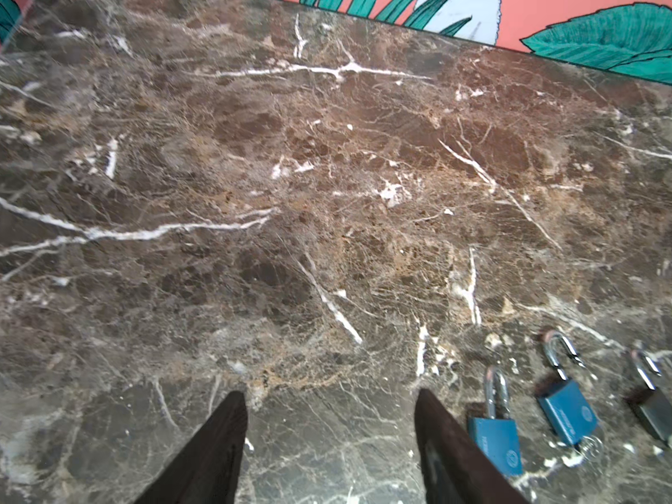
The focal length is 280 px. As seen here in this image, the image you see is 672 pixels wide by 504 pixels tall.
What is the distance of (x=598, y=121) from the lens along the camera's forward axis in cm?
38.8

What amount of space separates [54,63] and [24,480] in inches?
13.31

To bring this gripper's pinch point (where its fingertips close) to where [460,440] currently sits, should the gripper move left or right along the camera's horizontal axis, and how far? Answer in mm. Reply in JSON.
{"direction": "right", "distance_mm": 35}

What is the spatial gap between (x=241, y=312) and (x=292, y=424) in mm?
89

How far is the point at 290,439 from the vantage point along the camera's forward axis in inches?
8.34

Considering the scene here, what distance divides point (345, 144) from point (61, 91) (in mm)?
282

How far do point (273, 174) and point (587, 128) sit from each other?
1.358ft

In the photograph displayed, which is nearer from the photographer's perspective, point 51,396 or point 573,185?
point 51,396

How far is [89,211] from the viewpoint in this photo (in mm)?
233

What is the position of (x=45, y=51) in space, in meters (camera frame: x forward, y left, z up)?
(0.270, 0.296, 0.191)

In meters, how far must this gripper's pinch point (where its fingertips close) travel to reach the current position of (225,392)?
0.15

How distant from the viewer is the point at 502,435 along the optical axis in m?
0.23

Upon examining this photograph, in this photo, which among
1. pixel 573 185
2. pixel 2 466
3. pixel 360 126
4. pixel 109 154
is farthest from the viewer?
pixel 573 185

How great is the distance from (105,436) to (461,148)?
405 millimetres

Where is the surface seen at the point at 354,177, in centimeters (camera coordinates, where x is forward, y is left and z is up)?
(29.2, -1.8, 7.3)

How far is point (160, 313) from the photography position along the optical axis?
22.0 cm

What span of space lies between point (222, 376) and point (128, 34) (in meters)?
0.35

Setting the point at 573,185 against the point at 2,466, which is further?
the point at 573,185

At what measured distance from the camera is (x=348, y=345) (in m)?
0.24

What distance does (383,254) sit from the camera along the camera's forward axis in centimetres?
27.1

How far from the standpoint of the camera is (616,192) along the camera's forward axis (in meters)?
0.35

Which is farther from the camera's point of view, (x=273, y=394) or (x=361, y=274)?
(x=361, y=274)

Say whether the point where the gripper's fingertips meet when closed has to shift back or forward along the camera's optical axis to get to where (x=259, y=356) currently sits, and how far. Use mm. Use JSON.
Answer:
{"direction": "forward", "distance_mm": 129}

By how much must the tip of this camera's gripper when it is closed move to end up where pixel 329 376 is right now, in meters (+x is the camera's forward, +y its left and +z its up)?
(0.135, 0.001, -0.045)

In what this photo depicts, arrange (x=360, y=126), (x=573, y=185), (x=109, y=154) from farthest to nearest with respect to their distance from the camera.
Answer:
(x=573, y=185), (x=360, y=126), (x=109, y=154)

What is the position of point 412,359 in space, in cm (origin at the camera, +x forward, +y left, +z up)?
(24.6, -6.4, -8.5)

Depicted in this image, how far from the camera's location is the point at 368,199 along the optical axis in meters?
0.29
